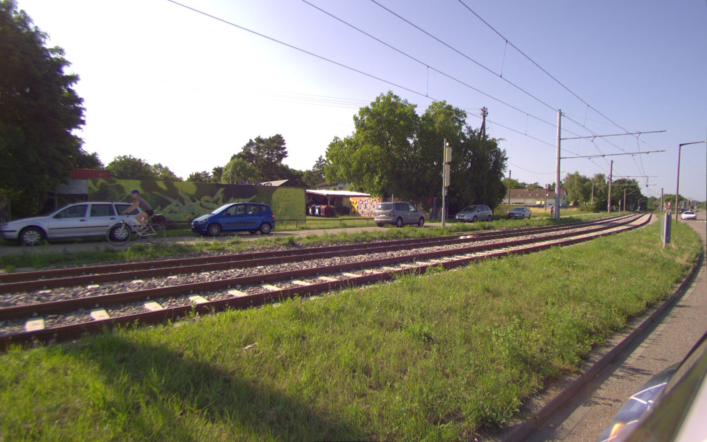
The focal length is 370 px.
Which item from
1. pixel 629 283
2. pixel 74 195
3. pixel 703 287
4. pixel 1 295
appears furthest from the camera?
pixel 74 195

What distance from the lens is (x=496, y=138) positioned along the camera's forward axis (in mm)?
42043

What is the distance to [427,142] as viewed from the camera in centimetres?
3981

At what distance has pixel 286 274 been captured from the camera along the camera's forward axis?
7179mm

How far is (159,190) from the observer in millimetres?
23605

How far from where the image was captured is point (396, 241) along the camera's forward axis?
14305mm

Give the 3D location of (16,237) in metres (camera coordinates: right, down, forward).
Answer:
(-10.87, 0.63, 11.94)

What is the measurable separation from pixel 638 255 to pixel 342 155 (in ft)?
103

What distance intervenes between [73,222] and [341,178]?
2938cm

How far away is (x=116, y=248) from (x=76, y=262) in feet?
9.77

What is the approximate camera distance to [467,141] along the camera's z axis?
38.3m

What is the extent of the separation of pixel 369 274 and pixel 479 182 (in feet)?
109

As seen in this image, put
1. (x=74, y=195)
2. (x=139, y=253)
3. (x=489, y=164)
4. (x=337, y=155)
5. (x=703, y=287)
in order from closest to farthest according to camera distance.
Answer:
1. (x=703, y=287)
2. (x=139, y=253)
3. (x=74, y=195)
4. (x=489, y=164)
5. (x=337, y=155)

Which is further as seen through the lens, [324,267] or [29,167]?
[29,167]

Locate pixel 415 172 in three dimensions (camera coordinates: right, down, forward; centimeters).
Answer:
(707, -445, 3867)

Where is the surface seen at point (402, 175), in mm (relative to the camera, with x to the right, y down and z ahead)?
(5358, -4012, 36652)

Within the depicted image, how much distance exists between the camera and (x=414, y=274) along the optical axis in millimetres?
7299

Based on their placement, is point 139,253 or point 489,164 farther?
point 489,164

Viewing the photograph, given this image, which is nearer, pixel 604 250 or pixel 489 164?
pixel 604 250

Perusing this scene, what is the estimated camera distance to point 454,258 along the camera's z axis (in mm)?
9949

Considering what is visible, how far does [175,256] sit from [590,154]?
34.9 m

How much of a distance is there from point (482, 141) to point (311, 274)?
35.1m

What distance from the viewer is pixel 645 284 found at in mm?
6750
